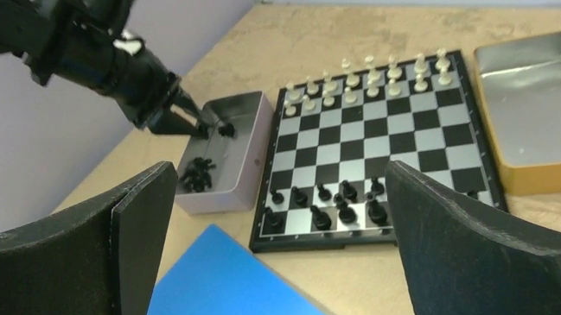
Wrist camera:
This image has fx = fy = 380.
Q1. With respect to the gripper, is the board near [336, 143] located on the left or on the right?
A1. For the board near [336, 143], it's right.

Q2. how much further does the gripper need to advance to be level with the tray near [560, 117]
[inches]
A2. Looks like 7.4 in.

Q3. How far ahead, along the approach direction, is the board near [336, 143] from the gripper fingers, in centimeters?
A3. 21.7 cm ahead.

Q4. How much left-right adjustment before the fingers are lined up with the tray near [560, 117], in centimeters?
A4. 31.2 cm right, approximately.

